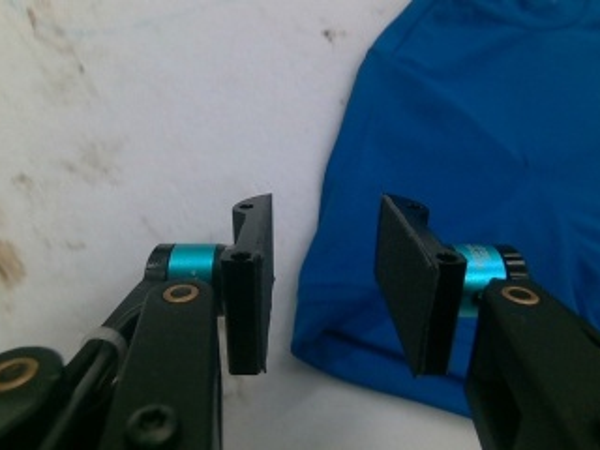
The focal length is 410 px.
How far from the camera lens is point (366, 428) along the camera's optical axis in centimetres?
12.1

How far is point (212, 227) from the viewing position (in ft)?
0.46

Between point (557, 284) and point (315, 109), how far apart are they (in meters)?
0.12

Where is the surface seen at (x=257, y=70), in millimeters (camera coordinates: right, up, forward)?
(-19, 68, 178)

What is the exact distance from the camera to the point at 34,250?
0.399 ft

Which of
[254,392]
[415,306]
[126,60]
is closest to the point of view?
[415,306]

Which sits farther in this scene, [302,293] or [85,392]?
[302,293]

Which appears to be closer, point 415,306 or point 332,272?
point 415,306

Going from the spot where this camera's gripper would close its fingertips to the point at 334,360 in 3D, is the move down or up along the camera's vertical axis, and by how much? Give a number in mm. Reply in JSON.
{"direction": "down", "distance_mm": 41}

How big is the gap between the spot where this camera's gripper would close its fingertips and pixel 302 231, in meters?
0.04

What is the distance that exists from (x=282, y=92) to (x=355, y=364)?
0.375 feet

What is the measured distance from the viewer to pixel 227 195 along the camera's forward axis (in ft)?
0.48

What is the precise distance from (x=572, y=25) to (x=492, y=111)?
12.0 cm

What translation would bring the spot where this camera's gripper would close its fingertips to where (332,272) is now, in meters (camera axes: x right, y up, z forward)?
(0.004, -0.015, 0.030)

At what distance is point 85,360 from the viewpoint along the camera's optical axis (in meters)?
0.06

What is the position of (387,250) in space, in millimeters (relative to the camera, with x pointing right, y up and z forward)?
(22, -6, 105)

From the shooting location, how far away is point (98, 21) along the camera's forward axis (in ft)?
0.56

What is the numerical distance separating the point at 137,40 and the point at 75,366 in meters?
0.15

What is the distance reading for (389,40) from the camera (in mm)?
204

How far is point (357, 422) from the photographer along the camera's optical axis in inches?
4.78

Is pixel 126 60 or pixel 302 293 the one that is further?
pixel 126 60

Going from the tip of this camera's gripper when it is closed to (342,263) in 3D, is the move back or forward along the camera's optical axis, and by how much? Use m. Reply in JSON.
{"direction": "forward", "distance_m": 0.032}

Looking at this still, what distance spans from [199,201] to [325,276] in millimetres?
51

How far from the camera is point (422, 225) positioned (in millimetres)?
93

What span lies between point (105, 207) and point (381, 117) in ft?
0.38

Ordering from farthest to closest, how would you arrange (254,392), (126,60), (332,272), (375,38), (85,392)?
1. (375,38)
2. (126,60)
3. (332,272)
4. (254,392)
5. (85,392)

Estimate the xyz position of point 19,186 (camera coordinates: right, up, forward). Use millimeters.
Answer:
(-91, 13, 129)
